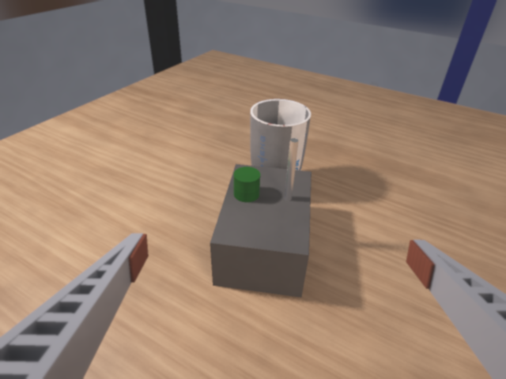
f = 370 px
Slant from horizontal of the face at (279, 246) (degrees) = 1
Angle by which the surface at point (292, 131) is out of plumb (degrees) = 0
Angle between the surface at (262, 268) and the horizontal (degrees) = 90
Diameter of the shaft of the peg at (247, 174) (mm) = 23
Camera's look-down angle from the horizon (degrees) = 38
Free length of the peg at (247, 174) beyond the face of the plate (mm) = 22
